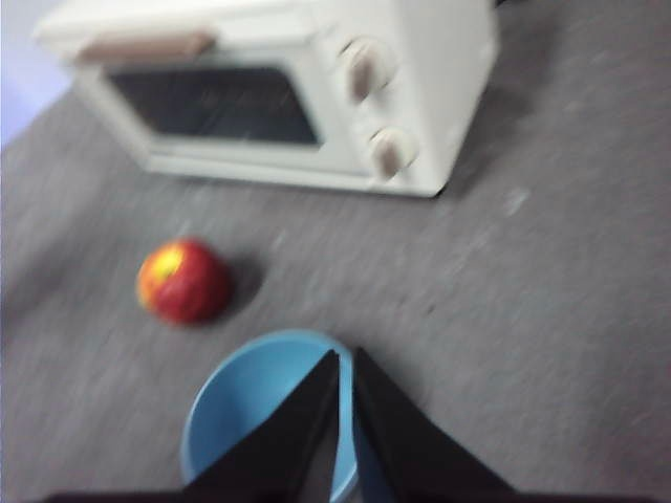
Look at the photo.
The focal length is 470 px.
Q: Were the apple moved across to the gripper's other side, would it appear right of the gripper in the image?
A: Yes.
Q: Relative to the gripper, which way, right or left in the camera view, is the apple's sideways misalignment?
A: Left.
